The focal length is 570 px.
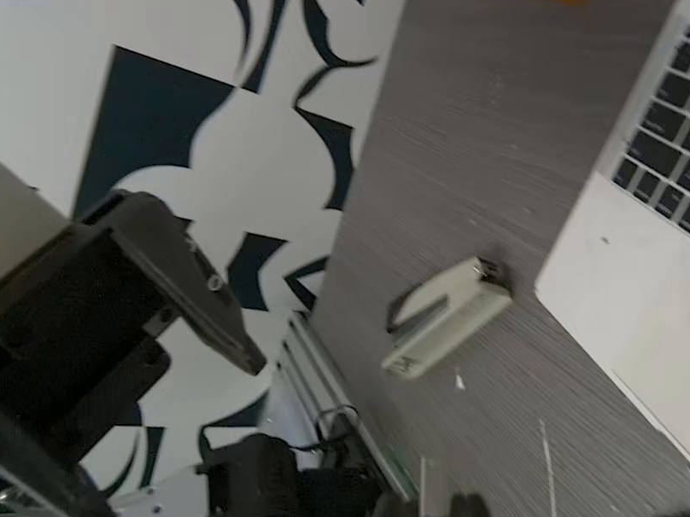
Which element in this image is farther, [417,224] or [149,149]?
[149,149]

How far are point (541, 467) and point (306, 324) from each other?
0.459 meters

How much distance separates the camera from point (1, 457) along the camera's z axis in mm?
202

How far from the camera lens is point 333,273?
744 millimetres

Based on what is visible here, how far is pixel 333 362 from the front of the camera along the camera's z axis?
698 millimetres

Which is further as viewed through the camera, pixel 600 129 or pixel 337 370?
pixel 337 370

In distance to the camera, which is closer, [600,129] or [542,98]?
[600,129]

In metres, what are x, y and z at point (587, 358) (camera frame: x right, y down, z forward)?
(0.158, 0.061, 0.356)

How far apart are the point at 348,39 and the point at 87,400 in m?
0.594

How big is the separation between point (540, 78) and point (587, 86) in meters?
0.056

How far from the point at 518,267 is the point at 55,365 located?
305 mm

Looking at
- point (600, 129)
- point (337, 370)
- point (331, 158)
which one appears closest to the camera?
point (600, 129)

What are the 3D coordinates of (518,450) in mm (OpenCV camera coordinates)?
(125, 125, 404)

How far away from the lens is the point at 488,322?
0.452m

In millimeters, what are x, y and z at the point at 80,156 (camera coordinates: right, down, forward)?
(-285, -110, 690)

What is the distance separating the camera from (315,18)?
71.8cm

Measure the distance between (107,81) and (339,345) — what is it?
37.7 cm

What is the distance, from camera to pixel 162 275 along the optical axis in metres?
0.223

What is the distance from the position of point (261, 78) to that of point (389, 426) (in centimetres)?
41.8

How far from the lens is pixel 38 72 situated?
0.650 m

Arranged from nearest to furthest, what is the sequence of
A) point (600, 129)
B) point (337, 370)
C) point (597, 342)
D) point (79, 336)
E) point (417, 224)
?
point (79, 336) < point (597, 342) < point (600, 129) < point (417, 224) < point (337, 370)

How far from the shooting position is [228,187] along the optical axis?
29.79 inches

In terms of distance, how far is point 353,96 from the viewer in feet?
2.518
